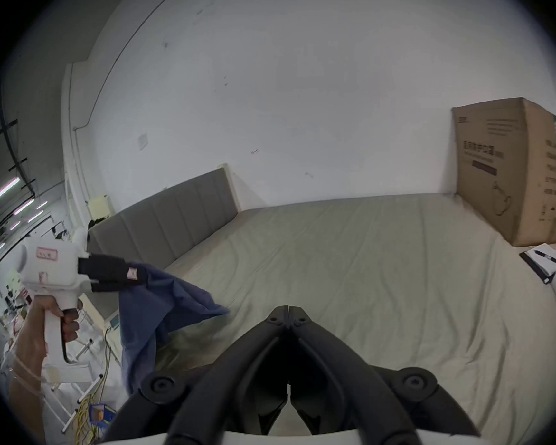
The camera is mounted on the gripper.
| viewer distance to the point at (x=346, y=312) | 34.8cm |
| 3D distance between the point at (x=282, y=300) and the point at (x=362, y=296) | 19.9cm |
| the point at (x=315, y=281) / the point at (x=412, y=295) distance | 25.2cm |
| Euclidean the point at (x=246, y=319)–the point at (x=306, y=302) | 15.6cm |
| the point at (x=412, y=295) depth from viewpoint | 32.0cm |
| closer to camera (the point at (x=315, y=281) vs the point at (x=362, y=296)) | The point at (x=362, y=296) |
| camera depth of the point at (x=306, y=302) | 41.2cm |
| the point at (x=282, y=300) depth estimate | 43.9cm |
